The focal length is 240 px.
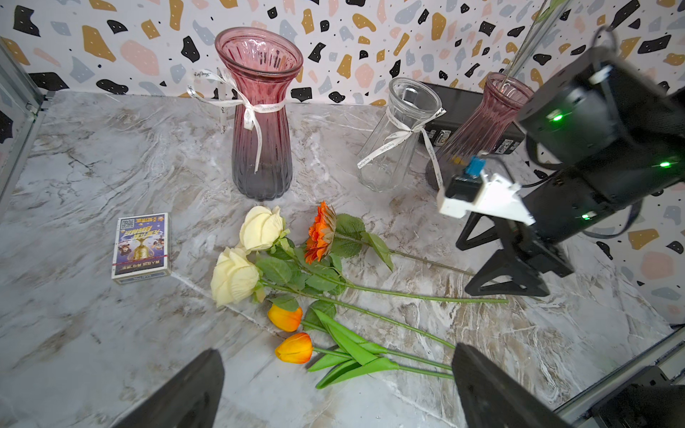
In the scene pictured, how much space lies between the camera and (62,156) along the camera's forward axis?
1.242 ft

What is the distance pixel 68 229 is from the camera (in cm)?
32.3

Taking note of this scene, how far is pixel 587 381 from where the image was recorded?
0.391 meters

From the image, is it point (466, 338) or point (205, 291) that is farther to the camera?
point (466, 338)

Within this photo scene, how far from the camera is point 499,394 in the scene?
67 mm

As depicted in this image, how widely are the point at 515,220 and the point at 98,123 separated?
661 mm

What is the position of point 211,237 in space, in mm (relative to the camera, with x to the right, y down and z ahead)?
(-203, 35, 367)

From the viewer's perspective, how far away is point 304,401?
0.284m

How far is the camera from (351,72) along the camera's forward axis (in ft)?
2.101

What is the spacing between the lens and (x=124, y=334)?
0.276m

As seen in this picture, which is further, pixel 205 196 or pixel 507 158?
pixel 507 158

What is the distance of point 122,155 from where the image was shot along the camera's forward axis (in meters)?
0.406

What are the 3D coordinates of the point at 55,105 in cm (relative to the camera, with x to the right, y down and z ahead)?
(-51.2, -18.2, 42.9)

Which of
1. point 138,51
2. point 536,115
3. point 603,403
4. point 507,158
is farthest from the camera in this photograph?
point 507,158

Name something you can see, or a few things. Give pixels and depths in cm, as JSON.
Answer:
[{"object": "orange daisy", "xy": [321, 232], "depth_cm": 34.2}, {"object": "card pack", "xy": [142, 244], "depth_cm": 32.1}]

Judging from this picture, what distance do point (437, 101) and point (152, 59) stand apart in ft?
1.756

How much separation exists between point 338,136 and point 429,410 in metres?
0.505

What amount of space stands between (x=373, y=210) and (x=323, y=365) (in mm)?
270
